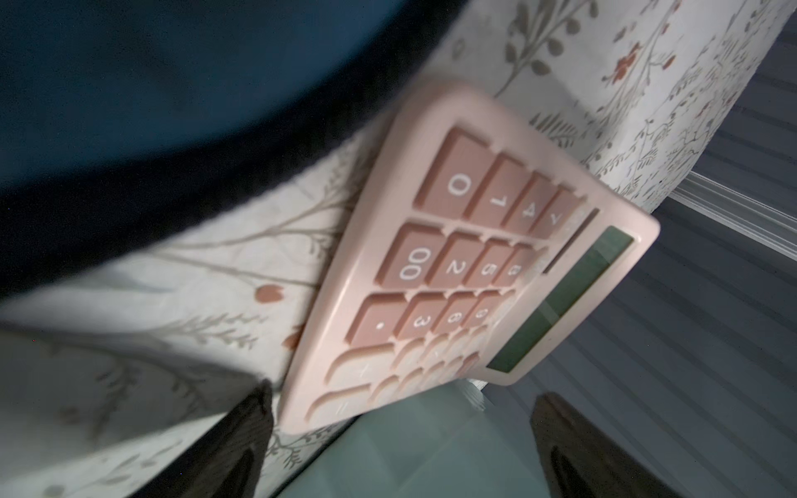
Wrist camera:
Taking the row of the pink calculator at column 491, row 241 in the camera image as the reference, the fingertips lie below it.
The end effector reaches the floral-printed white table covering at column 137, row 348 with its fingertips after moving 5.3 cm to the left, 4.5 cm up and 2.0 cm back.
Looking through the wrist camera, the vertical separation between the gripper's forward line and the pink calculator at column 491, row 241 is 5.1 cm up.
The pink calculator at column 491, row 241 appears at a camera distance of 8.6 cm.
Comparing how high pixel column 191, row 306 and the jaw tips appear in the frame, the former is higher.
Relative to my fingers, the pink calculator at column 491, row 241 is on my right.
